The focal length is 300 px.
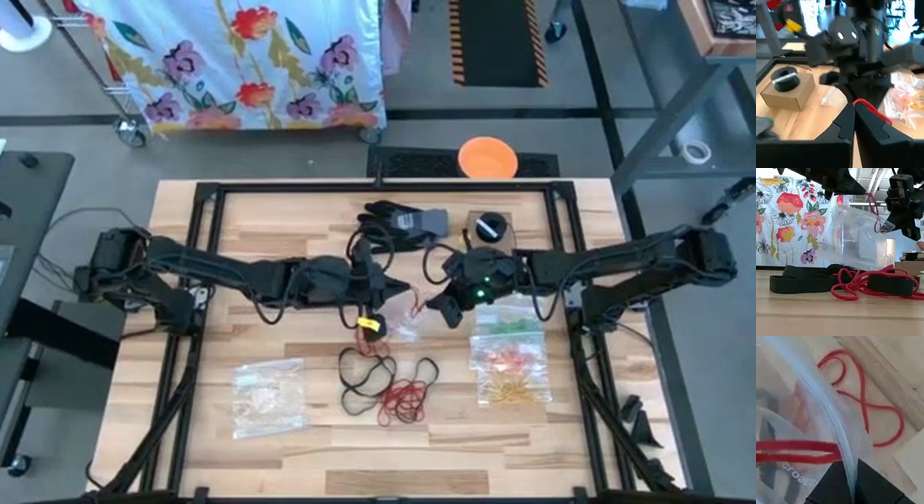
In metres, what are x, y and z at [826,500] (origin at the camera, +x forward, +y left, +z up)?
(0.071, 0.003, -0.019)

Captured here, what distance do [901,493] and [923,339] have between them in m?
0.187

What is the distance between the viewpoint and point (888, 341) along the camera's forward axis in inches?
10.05

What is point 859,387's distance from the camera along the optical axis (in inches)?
10.19

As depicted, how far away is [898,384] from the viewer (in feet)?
0.787

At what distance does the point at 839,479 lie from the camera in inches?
3.32

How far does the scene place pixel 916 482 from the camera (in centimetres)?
21.2

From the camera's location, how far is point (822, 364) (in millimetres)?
288

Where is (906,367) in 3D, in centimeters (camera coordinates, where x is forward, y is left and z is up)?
(24.0, -5.1, 4.1)

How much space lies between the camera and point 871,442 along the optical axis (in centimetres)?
23.7

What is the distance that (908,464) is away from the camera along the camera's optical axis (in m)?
0.219

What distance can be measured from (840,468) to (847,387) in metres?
0.178

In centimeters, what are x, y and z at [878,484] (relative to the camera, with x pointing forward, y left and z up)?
(8.2, -1.0, -1.7)

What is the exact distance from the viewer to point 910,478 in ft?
0.706
